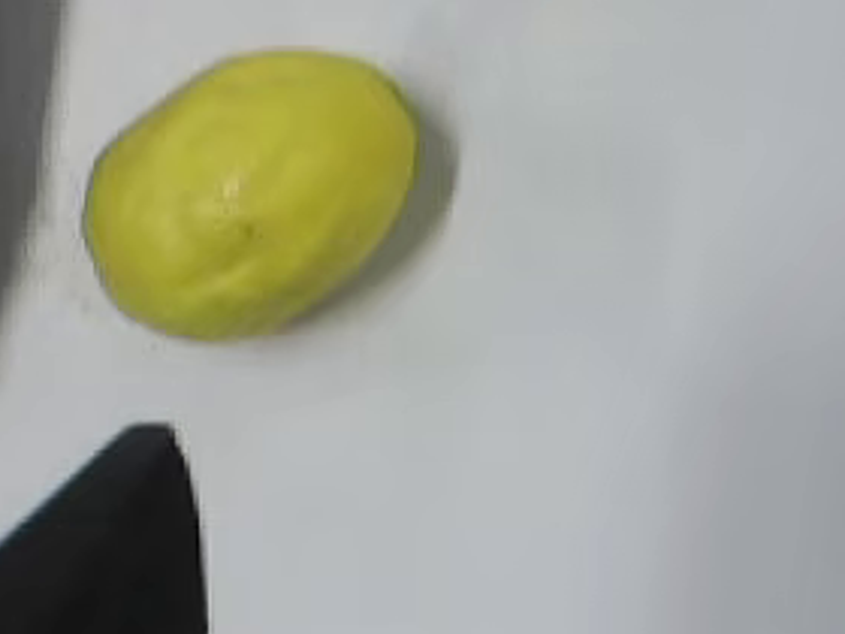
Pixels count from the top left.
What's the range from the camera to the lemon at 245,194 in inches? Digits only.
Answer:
12.6
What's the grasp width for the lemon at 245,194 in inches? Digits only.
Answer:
3.2
